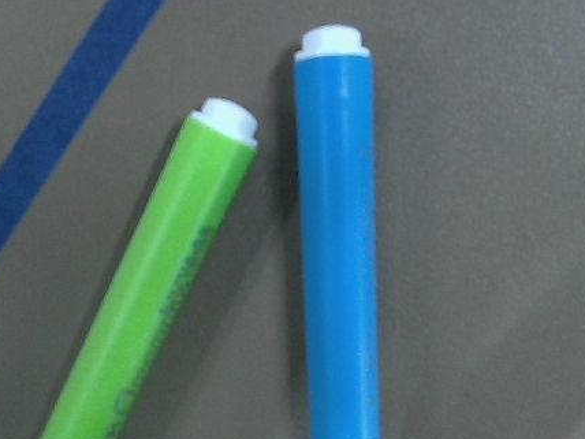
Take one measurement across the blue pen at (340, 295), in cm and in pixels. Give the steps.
Physical span ~ 1.4 cm
Edges: (305, 296), (375, 295)
Span in pixels = sqrt((375 - 305)**2 + (296 - 295)**2) = 70 px
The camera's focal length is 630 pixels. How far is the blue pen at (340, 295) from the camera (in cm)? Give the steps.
Depth = focal length * physical span / span in pixels = 630 * 1.4 / 70 = 12.6 cm
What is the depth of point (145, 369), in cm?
14.2
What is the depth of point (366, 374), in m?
0.133
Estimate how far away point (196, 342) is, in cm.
14.9
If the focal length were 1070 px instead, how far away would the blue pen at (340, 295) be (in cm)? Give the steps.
Depth = focal length * physical span / span in pixels = 1070 * 1.4 / 70 = 21.4 cm
